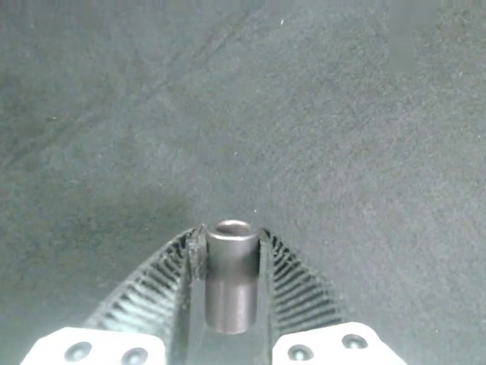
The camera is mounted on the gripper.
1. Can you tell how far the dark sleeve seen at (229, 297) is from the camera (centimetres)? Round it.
I'd say 12 centimetres.
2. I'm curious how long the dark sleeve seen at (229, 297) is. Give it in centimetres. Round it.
Roughly 4 centimetres at its longest.
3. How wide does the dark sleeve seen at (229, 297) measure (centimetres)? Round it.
2 centimetres
